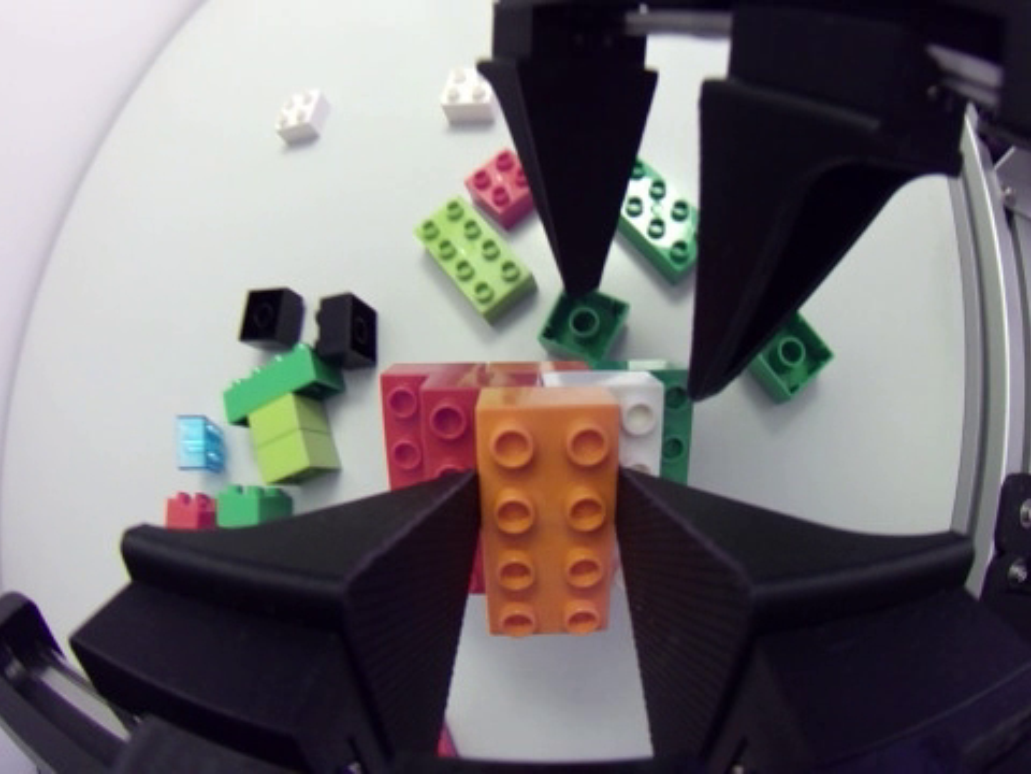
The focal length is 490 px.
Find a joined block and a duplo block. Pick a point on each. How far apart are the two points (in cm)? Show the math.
Joined block: at (497, 183), depth ≈ 24.4 cm
Duplo block: at (465, 246), depth ≈ 23.6 cm
Offset across the image ≈ 3.8 cm
Depth offset = 24.4 − 23.6 = 0.8 cm
Total distance = √(offset across the image² + depth offset²) = √(3.8² + 0.8²) = 3.9 cm
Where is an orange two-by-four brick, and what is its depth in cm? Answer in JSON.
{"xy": [546, 426], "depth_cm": 10.7}
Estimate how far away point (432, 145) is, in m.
0.280
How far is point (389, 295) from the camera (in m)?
0.256
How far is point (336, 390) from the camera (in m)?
0.237
